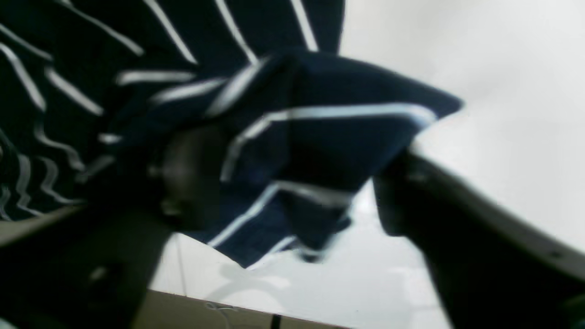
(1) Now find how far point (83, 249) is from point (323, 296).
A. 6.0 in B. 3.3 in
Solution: A
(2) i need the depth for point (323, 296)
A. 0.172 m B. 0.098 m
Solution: A
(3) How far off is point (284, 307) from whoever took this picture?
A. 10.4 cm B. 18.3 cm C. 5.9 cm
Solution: B
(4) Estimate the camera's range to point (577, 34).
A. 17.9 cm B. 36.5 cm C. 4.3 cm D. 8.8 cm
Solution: D
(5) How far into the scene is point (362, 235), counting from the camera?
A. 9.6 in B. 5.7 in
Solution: B
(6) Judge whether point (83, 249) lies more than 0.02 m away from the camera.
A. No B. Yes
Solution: B
